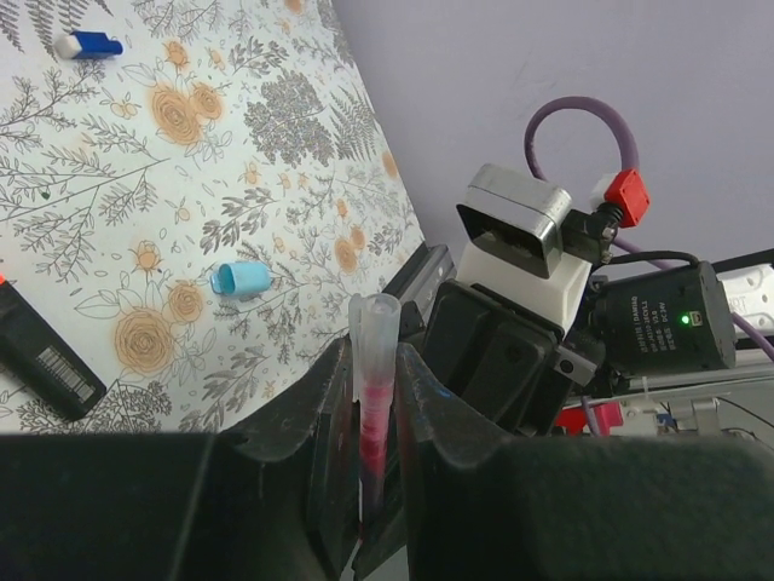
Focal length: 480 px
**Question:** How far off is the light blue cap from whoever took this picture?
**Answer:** About 342 mm.

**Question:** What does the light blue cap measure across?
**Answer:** About 24 mm.

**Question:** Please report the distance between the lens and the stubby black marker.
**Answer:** About 221 mm.

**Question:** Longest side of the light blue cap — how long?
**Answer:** About 44 mm.

